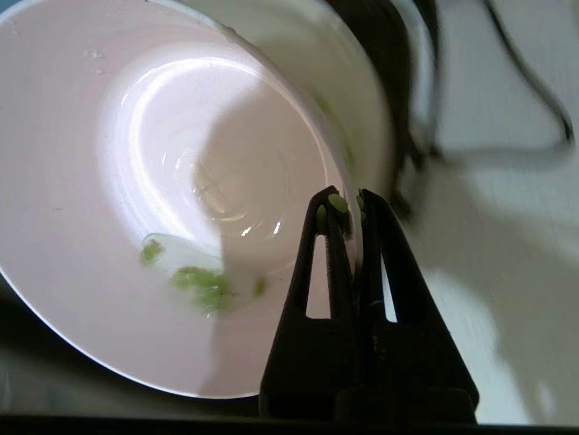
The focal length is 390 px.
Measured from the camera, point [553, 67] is 37.2 cm away.
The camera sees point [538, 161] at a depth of 36.4 cm.
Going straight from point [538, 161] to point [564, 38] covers 12.8 cm.
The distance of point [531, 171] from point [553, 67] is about 11.0 cm.
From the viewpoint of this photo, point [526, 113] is 37.0 cm away.
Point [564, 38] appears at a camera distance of 37.0 cm.
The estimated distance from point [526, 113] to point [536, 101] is 1.7 cm.
